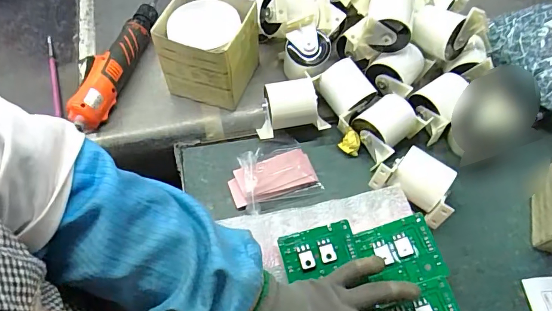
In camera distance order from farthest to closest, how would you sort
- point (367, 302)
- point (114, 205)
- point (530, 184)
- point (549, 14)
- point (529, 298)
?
point (549, 14) > point (530, 184) > point (529, 298) > point (367, 302) > point (114, 205)

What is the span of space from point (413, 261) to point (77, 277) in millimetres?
330

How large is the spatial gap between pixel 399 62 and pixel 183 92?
304 mm

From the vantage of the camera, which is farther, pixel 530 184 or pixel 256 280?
pixel 530 184

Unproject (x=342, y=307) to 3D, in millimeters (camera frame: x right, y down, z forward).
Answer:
(60, 137, 367)

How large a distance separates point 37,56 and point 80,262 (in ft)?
1.47

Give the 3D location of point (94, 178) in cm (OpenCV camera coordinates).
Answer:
(-13.1, 1.7, 29.3)

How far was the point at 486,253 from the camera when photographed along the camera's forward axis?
1.669 feet

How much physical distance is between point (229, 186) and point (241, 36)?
0.19 meters

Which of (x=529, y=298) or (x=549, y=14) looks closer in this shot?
(x=529, y=298)

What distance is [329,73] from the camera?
538mm

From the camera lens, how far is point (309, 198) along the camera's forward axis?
1.711 ft

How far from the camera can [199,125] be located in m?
0.56

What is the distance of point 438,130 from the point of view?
1.767 feet

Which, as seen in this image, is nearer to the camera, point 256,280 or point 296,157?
point 256,280

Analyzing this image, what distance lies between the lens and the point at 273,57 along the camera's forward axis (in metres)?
0.62

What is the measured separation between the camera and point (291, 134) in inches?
22.04

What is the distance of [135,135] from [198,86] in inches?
4.35

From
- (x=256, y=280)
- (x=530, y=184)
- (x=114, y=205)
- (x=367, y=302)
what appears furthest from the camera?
(x=530, y=184)

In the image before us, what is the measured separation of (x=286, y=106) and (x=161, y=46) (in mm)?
172

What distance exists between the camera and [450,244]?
50.9 centimetres

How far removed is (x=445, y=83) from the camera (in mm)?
579

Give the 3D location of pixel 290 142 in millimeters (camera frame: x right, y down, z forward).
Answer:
(19, -18, 555)
